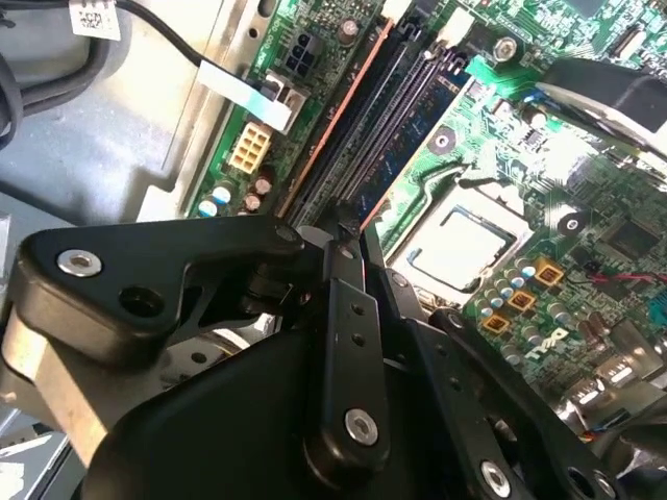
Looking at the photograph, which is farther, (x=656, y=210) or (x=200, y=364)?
(x=200, y=364)

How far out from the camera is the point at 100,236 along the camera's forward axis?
7.8cm

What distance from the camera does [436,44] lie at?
140 mm

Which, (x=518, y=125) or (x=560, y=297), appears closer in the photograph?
(x=518, y=125)

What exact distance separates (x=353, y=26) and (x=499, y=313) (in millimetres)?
152

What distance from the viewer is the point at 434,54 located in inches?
5.60

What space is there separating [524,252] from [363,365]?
0.15 m

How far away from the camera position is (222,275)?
95 millimetres

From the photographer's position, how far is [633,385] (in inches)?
8.71

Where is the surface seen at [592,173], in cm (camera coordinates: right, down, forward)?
(11.2, -3.3, 17.5)

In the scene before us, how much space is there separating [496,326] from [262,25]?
0.592 ft

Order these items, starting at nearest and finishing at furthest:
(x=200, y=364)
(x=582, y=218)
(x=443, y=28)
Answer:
(x=443, y=28), (x=582, y=218), (x=200, y=364)

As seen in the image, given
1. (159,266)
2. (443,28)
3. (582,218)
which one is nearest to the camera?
(159,266)

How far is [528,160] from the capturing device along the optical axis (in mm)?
174

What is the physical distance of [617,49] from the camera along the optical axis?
5.88 inches

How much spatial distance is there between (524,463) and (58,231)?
0.325ft

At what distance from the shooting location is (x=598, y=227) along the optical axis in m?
0.19

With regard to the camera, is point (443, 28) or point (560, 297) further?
point (560, 297)

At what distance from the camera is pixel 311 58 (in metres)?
0.15

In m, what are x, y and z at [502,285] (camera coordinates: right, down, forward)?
(0.084, 0.018, 0.203)

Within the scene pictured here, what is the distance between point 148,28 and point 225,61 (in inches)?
1.33

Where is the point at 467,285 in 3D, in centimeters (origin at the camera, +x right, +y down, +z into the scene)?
(6.7, 1.8, 20.3)

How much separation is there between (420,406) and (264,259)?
0.05 m
